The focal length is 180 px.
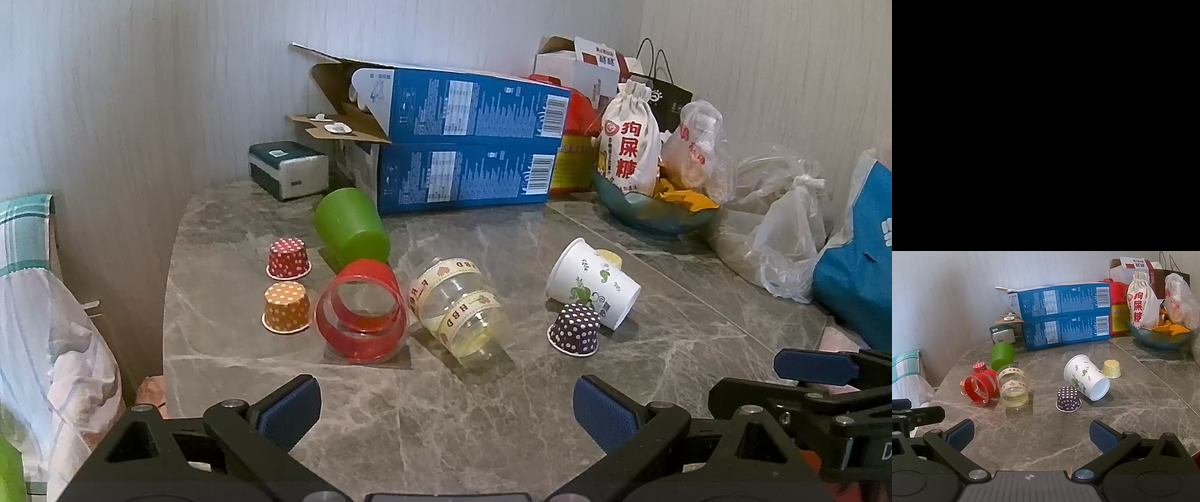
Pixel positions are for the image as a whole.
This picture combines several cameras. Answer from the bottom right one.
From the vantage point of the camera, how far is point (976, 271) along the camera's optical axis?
658 mm

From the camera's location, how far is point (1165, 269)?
2.175ft

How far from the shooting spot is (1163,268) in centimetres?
66.5

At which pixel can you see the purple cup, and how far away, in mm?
(1068,402), 319 mm

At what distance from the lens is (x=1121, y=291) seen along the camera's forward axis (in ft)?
1.873

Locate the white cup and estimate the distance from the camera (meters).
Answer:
[1085,377], 0.327 meters

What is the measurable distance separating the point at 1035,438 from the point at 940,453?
0.758ft

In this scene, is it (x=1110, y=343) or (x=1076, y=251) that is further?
(x=1076, y=251)

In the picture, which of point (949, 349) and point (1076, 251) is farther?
point (949, 349)

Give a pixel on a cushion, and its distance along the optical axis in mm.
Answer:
(895, 373), 694 mm

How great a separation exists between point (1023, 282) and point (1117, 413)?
67.0 centimetres

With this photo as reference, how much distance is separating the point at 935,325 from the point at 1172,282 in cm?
96.4

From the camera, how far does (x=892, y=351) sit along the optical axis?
2.420ft

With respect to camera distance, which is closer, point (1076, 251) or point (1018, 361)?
point (1018, 361)

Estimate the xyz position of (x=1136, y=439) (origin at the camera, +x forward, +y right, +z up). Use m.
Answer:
(0.081, 0.047, -0.032)

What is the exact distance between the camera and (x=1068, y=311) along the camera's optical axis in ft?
1.824

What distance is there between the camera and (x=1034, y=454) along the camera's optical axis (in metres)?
0.255

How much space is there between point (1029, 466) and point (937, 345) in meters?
0.804

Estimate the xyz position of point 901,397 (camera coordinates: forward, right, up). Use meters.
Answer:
(0.710, -0.733, -0.108)

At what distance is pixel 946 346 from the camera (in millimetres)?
797
